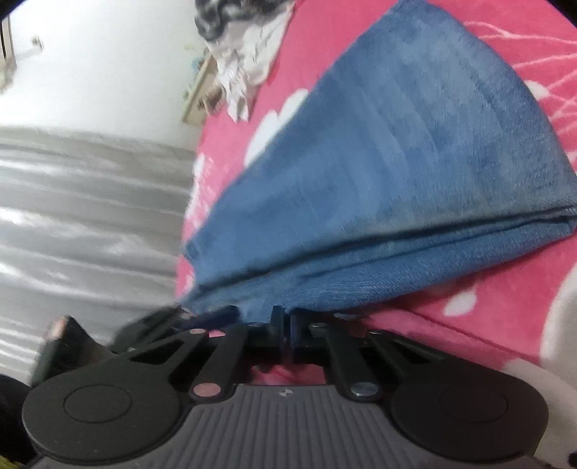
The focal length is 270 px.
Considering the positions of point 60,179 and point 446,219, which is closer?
point 446,219

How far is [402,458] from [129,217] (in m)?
1.65

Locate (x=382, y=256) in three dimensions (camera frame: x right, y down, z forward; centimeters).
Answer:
(4.9, 0.4, 13.2)

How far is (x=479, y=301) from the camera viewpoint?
9.9 cm

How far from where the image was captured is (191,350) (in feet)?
0.25

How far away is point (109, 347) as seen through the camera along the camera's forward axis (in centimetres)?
21.1

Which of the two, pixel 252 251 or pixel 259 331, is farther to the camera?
pixel 252 251

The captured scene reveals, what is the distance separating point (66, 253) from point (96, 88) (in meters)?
1.03

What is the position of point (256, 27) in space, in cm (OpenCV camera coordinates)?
(-6.4, -48.0, 44.2)

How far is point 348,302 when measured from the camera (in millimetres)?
133

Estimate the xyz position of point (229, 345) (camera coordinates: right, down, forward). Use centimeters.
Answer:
(-1.8, 3.1, 8.1)

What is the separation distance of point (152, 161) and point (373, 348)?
173.0cm

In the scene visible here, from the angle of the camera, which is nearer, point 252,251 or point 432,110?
point 432,110

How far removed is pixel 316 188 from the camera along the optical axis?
195 millimetres

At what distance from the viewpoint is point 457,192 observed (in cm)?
9.4

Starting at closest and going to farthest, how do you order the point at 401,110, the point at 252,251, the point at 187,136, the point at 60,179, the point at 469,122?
the point at 469,122
the point at 401,110
the point at 252,251
the point at 60,179
the point at 187,136

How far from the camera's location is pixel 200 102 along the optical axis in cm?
134.9

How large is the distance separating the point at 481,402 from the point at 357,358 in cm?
3.9

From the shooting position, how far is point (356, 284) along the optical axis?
13.0 centimetres

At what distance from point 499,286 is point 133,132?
1894 mm

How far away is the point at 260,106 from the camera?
0.40 metres

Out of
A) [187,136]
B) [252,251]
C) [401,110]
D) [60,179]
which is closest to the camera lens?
[401,110]

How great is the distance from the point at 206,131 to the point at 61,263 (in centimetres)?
116.1
